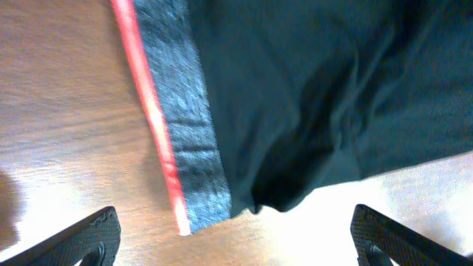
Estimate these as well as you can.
Q: What distance lies between the narrow coral-red strip located at 151,111 and the tips of the gripper in cm?
A: 11.5 centimeters
